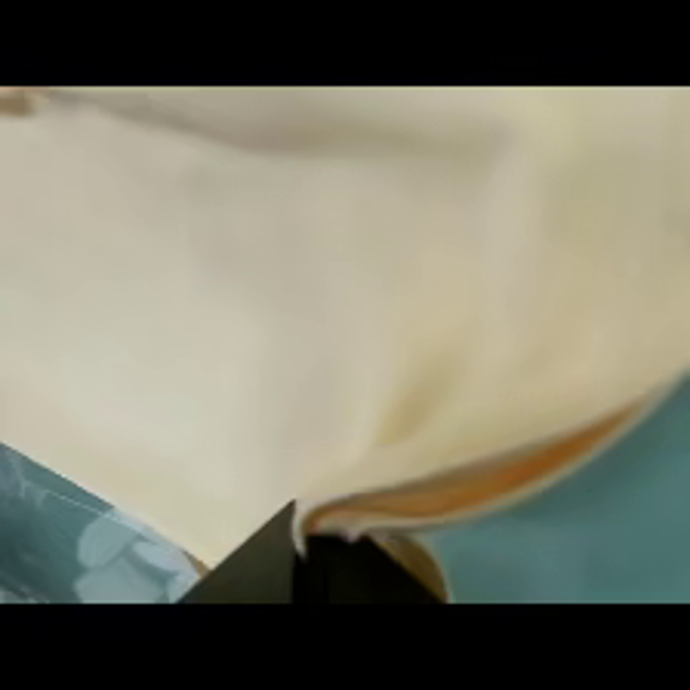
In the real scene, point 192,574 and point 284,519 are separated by 178mm, point to point.
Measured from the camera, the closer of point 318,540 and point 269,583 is point 269,583.
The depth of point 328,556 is 160mm.
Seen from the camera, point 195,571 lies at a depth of 340mm.
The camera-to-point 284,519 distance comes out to 181mm.
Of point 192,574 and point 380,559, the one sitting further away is point 192,574.
